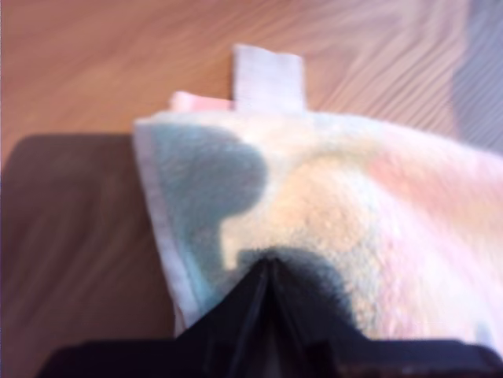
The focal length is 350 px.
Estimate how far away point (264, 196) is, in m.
0.133
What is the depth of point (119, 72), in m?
0.143
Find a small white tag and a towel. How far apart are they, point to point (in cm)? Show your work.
Small white tag: pixel (267, 78), depth ≈ 15.4 cm
Towel: pixel (329, 205), depth ≈ 13.5 cm
Offset across the image ≈ 5.9 cm
Depth offset = 15.4 − 13.5 = 1.9 cm
Distance = √(offset across the image² + depth offset²) = √(5.9² + 1.9²) = 6.2 cm
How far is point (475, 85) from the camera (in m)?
0.174
